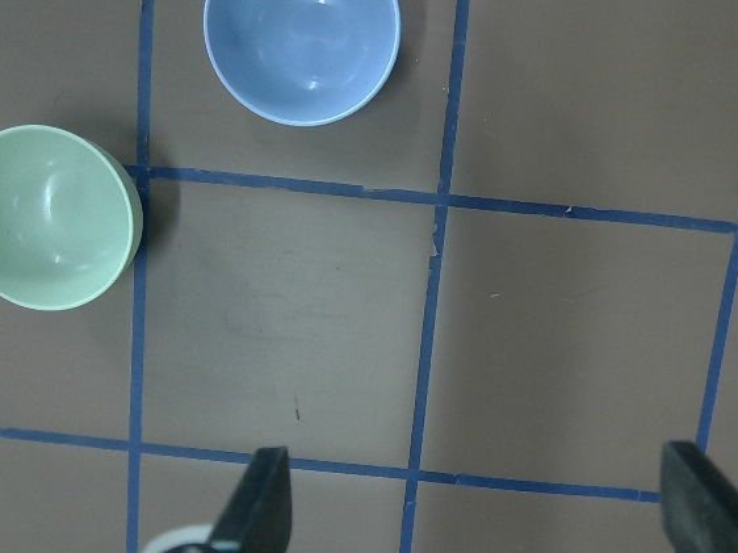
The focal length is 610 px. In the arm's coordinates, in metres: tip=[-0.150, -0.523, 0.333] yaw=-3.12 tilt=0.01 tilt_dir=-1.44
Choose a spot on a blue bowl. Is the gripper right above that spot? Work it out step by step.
Blue bowl: pixel (302, 11)
Going straight down, the gripper lands at: (442, 267)
Error right in the image: about -0.103 m
Error up in the image: about 0.198 m
Image right, in the arm's axes = (cos(yaw), sin(yaw)) = (cos(-3.12), sin(-3.12)) = (-1.000, -0.022)
Image up, in the arm's axes = (-sin(yaw), cos(yaw)) = (0.022, -1.000)
Move = error right * image right + error up * image up = -0.103 * (-1.000, -0.022) + 0.198 * (0.022, -1.000) = (0.107, -0.196) m
Target = tip + move = (-0.150, -0.523) + (0.107, -0.196) = (-0.043, -0.719) m
Distance to move = sqrt(0.107^2 + (-0.196)^2) = 0.223 m
Lined up (within 0.02 m)? 0.223 >= 0.02, so no
